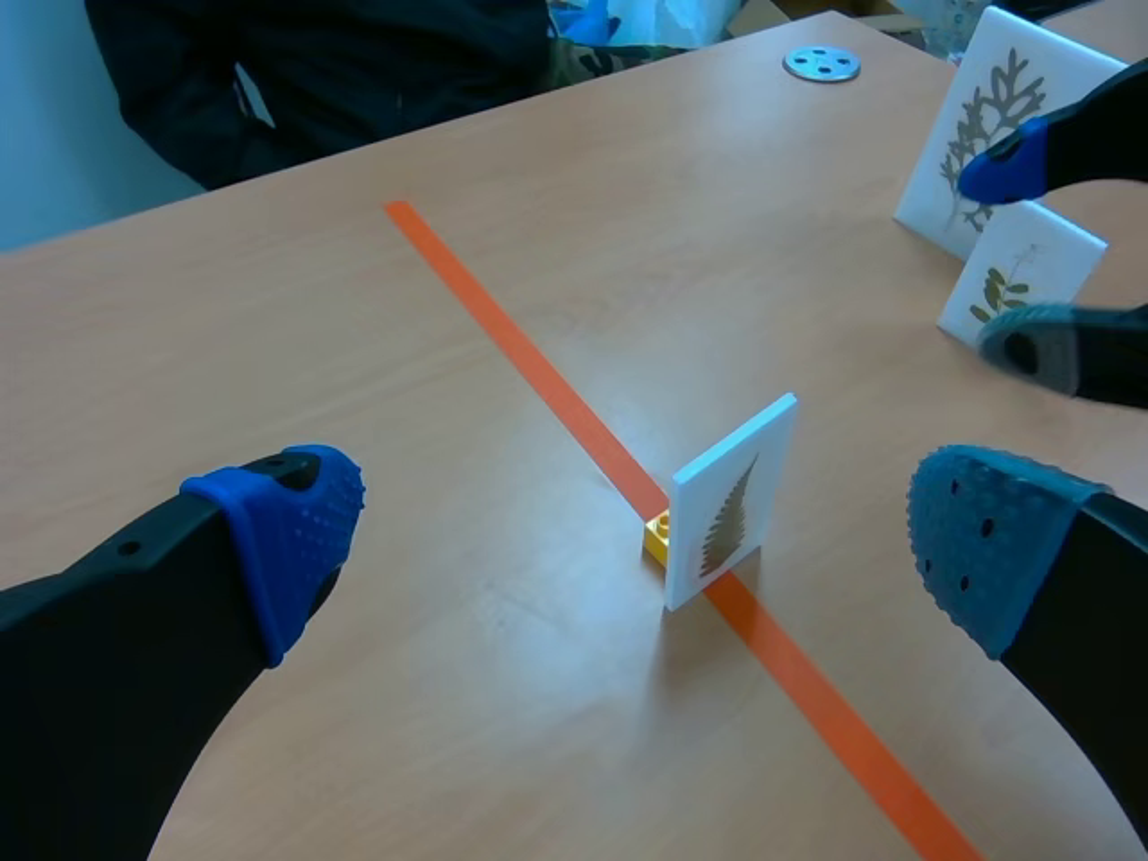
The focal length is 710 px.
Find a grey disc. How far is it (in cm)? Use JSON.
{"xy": [822, 63], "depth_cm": 69.5}
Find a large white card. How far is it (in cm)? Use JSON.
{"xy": [1023, 70], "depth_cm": 42.8}
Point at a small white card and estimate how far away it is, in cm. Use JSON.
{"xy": [1034, 259], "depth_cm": 38.8}
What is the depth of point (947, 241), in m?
0.50
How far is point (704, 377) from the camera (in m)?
0.42
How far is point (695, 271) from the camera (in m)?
0.48
